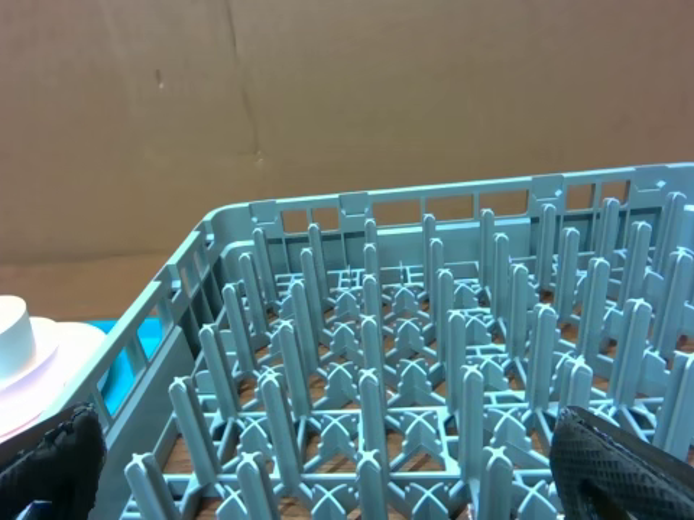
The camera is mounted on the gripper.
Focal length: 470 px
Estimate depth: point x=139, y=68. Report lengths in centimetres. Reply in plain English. Relative to the camera, point x=139, y=68 sits at a depth of 54.9 centimetres.
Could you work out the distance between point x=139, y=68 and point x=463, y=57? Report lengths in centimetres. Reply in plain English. The 3D distance between point x=139, y=68 and point x=463, y=57 comes to 37.9 centimetres.
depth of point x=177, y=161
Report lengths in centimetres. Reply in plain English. From the viewpoint of this photo, point x=177, y=161 is 59.8 centimetres away.
